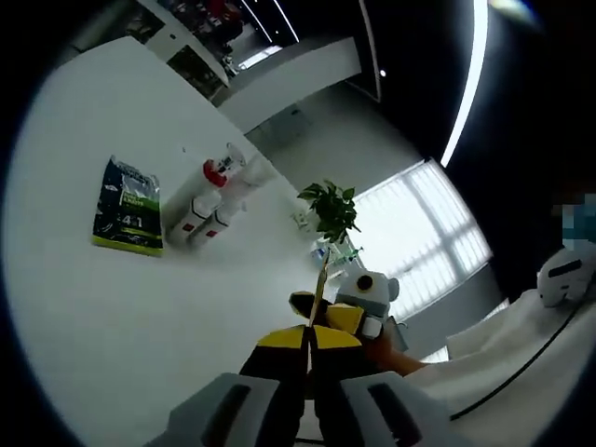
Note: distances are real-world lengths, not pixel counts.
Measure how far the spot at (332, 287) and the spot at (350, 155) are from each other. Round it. 2.2 m.
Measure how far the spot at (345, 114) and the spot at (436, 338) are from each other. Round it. 3.6 m.
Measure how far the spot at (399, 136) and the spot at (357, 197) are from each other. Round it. 1.2 m.
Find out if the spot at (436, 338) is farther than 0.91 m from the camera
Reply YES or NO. YES.
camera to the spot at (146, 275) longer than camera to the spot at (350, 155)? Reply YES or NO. NO.
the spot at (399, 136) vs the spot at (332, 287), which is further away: The spot at (399, 136).
